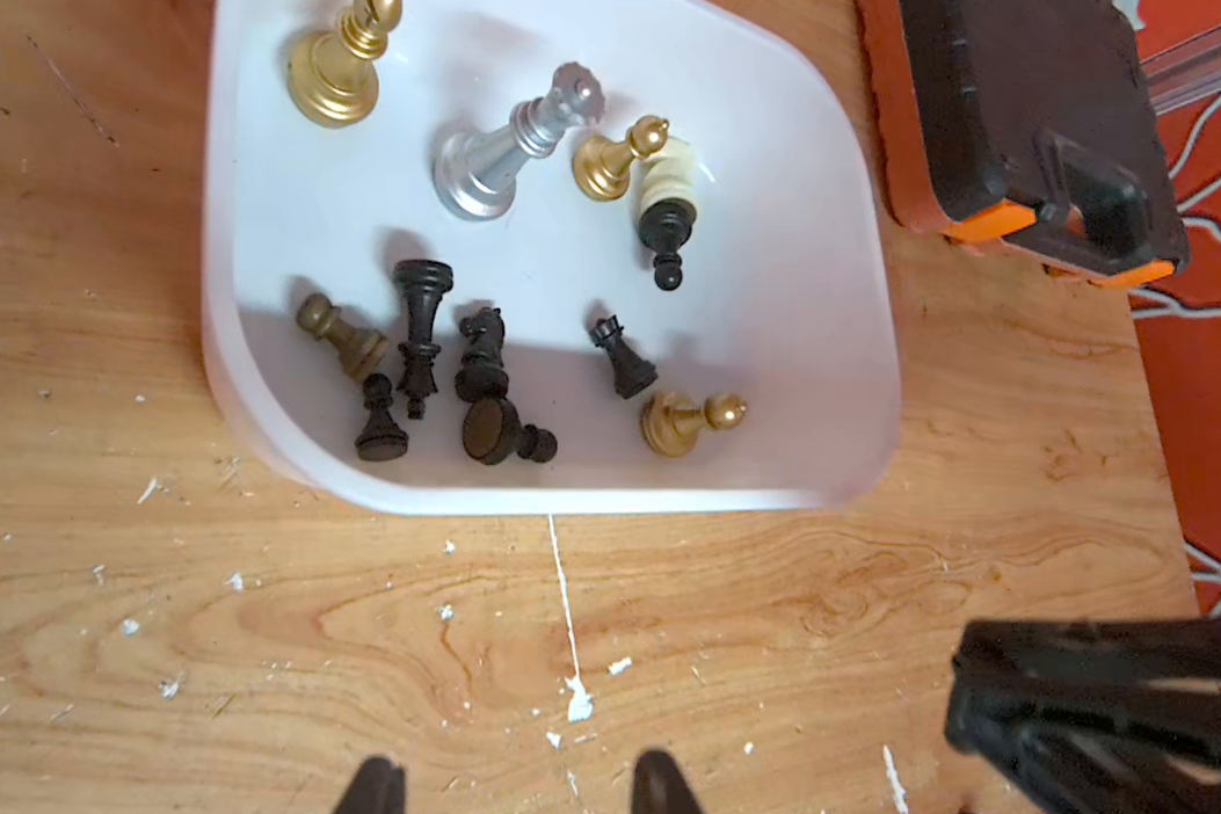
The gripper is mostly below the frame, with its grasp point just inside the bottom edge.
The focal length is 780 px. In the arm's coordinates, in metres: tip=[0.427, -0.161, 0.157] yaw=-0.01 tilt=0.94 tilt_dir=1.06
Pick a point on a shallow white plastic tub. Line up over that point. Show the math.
Shallow white plastic tub: pixel (775, 326)
Where the gripper would land: (227, 702)
Error right in the picture ~ 0.204 m
Error up in the picture ~ 0.128 m
Picture right, in the arm's axes = (cos(yaw), sin(yaw)) = (cos(-0.01), sin(-0.01)) = (1.000, -0.010)
Picture up, in the arm's axes = (-sin(yaw), cos(yaw)) = (0.010, 1.000)
Move = error right * picture right + error up * picture up = 0.204 * (1.000, -0.010) + 0.128 * (0.010, 1.000) = (0.205, 0.126) m
New position = tip + move = (0.427, -0.161) + (0.205, 0.126) = (0.632, -0.035) m
Distance to move = sqrt(0.205**2 + 0.126**2) = 0.241 m
Lined up already (within 0.02 m)? 0.241 >= 0.02, so no
